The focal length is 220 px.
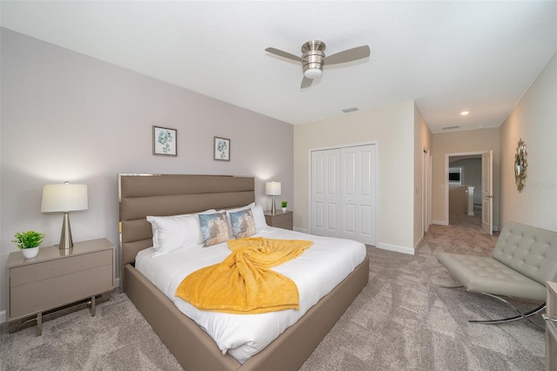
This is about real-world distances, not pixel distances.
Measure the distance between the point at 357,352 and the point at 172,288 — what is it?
4.94ft

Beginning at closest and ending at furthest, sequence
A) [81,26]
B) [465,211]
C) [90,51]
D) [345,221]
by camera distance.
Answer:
1. [81,26]
2. [90,51]
3. [345,221]
4. [465,211]

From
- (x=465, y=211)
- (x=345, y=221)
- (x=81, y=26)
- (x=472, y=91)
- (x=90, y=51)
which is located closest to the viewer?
(x=81, y=26)

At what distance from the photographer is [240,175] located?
4062 millimetres

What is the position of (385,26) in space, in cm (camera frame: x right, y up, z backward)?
(96, 141, -195)

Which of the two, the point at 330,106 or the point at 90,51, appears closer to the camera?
the point at 90,51

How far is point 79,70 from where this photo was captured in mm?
2391

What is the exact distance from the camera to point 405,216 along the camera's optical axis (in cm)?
391

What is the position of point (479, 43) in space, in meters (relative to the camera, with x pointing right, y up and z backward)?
(2.01, 1.42, -2.20)

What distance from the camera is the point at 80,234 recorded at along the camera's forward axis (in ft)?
7.90

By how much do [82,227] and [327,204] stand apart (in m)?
4.16

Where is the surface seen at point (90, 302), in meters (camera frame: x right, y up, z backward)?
(-1.96, -1.22, -2.29)

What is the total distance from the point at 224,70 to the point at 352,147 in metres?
2.94

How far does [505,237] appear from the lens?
257 centimetres

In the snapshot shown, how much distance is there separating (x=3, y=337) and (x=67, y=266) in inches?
26.4

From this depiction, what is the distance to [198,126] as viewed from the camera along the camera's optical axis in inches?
135

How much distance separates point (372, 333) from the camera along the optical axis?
187 cm

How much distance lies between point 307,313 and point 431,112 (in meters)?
4.73

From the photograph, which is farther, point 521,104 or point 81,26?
point 521,104

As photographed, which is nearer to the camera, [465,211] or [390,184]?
[390,184]

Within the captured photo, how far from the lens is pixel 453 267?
2.38 metres

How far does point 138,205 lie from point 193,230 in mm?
716

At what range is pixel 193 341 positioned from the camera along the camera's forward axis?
4.54 ft
